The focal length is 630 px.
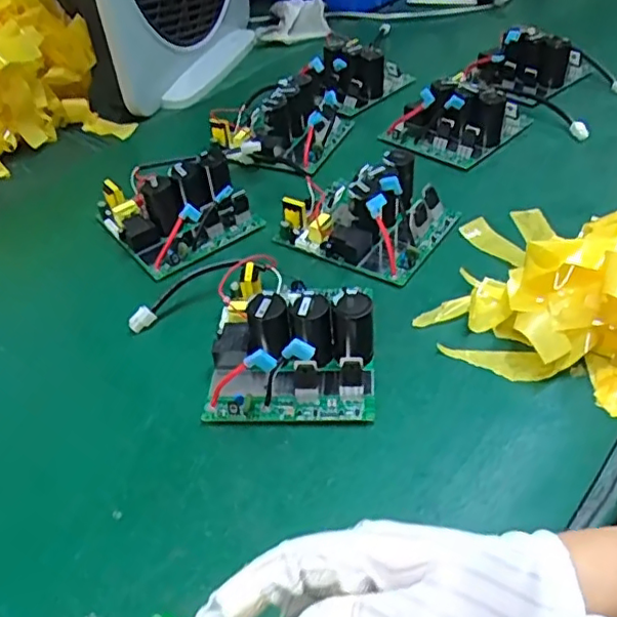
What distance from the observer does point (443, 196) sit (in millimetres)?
615

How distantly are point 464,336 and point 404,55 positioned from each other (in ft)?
2.241

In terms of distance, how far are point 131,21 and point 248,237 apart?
0.340m

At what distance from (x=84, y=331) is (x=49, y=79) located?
419 millimetres

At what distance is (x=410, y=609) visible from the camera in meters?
0.229

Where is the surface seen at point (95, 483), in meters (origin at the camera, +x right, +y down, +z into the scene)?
(-0.140, 0.115, 0.413)

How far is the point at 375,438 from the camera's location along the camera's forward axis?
42.5 cm

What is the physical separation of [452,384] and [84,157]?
21.08 inches

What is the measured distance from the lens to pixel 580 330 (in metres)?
0.445

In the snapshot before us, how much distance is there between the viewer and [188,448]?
431mm

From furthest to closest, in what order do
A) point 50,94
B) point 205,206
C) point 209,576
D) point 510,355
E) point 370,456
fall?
point 50,94, point 205,206, point 510,355, point 370,456, point 209,576

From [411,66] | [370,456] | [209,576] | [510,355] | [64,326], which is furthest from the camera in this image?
[411,66]

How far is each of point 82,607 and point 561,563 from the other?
26.1 cm

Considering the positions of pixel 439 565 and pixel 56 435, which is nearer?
pixel 439 565

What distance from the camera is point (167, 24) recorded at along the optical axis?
0.812 metres

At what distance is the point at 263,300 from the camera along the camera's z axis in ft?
1.469

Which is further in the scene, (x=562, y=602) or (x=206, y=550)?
(x=206, y=550)

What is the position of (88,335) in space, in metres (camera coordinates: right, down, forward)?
(-0.181, 0.022, 0.518)

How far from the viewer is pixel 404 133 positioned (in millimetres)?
707

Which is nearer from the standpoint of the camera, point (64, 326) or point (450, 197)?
point (64, 326)

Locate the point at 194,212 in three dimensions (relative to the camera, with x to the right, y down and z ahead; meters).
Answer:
(-0.105, -0.088, 0.577)

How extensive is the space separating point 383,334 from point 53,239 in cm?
35.5

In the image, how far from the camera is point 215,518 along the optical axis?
0.391 meters
